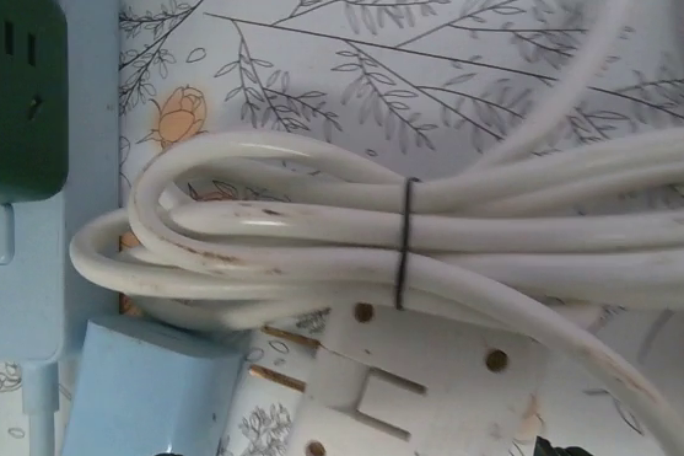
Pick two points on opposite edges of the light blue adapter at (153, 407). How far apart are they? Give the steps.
Physical span ≈ 4.3 cm
Opposite edges: (75, 389), (226, 424)
Span in pixels = √((226 - 75)² + (424 - 389)²) = 155 px
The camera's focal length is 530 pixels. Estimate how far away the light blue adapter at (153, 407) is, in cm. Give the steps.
Distance = focal length · physical span / span in pixels = 530 · 4.3 / 155 = 14.7 cm
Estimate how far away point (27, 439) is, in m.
0.18
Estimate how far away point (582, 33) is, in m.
0.14
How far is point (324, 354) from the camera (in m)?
0.14
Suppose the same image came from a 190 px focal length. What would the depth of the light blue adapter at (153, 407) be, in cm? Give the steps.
Distance = focal length · physical span / span in pixels = 190 · 4.3 / 155 = 5.3 cm
